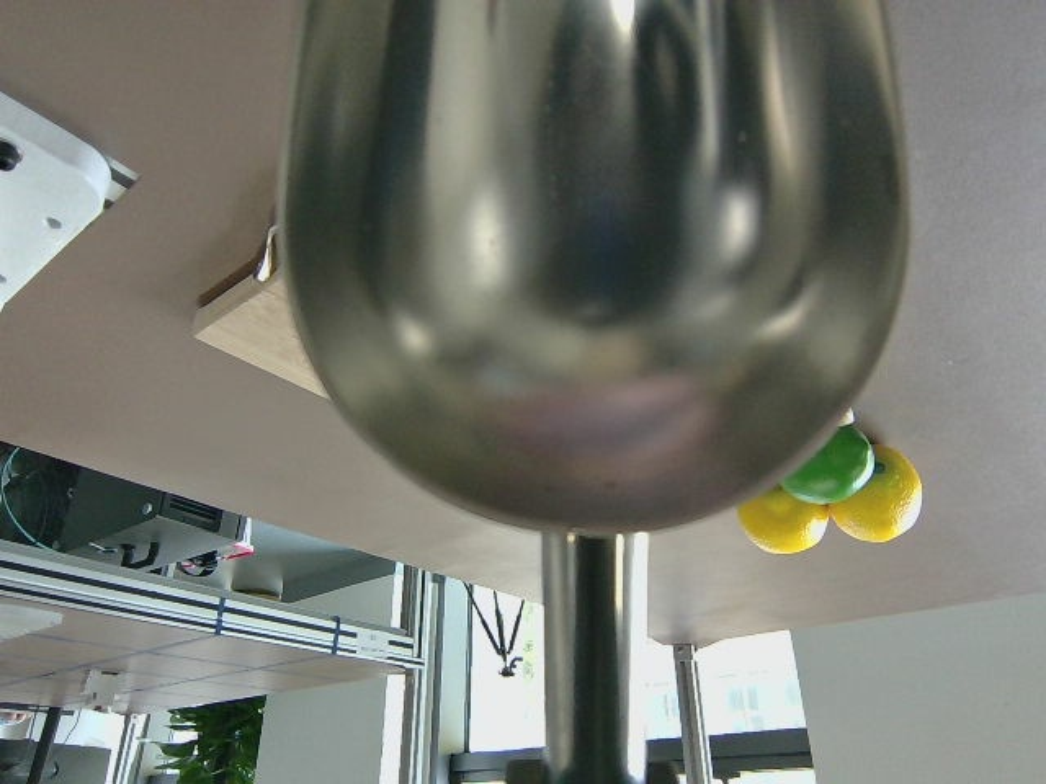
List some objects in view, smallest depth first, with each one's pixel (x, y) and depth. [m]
wooden board: [252, 320], 0.381 m
green lime: [842, 467], 0.498 m
yellow lemon: [886, 507], 0.521 m
yellow lemon: [777, 521], 0.555 m

